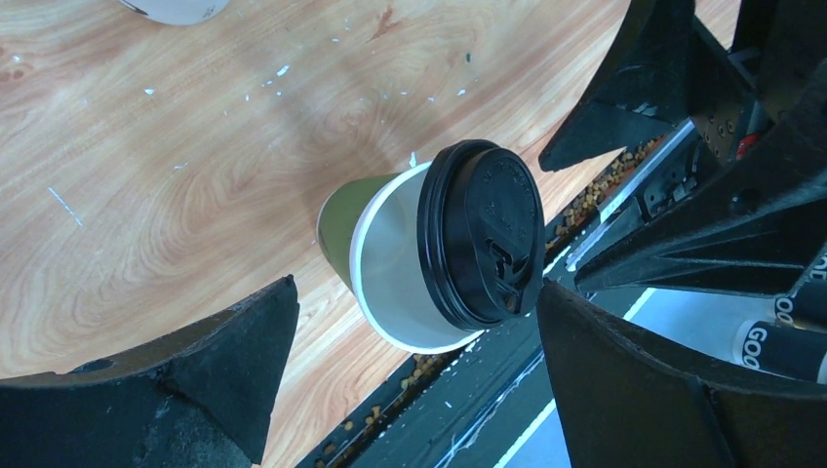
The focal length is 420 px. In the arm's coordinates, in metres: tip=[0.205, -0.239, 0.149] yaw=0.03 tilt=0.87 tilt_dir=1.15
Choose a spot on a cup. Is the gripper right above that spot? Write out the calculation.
Cup: pixel (429, 231)
Going straight down, the gripper lands at: (381, 270)
Error right in the picture ≈ 0.014 m
Error up in the picture ≈ 0.018 m
Picture right, in the arm's axes = (cos(yaw), sin(yaw)) = (cos(0.03), sin(0.03)) = (1.000, 0.030)
Picture up, in the arm's axes = (-sin(yaw), cos(yaw)) = (-0.030, 1.000)
Move = error right × picture right + error up × picture up = 0.014 × (1.000, 0.030) + 0.018 × (-0.030, 1.000) = (0.013, 0.018) m
Goal = tip + move = (0.205, -0.239) + (0.013, 0.018) = (0.218, -0.221) m
Length of the move = √(0.013² + 0.018²) = 0.022 m
Lined up (within 0.02 m)? 0.022 ≥ 0.02, so no
